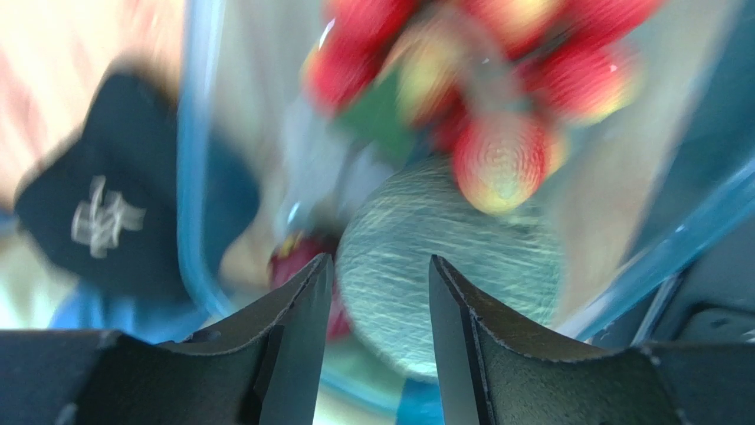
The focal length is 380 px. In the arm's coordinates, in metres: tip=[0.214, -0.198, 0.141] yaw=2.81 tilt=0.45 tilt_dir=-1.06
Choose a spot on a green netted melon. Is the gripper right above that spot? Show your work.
Green netted melon: at (415, 222)
Going straight down, the gripper lands at: (401, 229)
Offset right in the picture ≈ 0.005 m
Offset up in the picture ≈ 0.003 m
Picture right, in the arm's axes = (cos(yaw), sin(yaw)) = (cos(2.81), sin(2.81)) = (-0.946, 0.326)
Picture up, in the arm's axes = (-sin(yaw), cos(yaw)) = (-0.326, -0.946)
Move = offset right * picture right + offset up * picture up = 0.005 * (-0.946, 0.326) + 0.003 * (-0.326, -0.946) = (-0.006, -0.001) m
Target = tip + move = (0.214, -0.198) + (-0.006, -0.001) = (0.208, -0.199) m
Distance to move = sqrt((-0.006)^2 + (-0.001)^2) = 0.006 m
Lined up (within 0.02 m)? 0.006 < 0.02, so yes
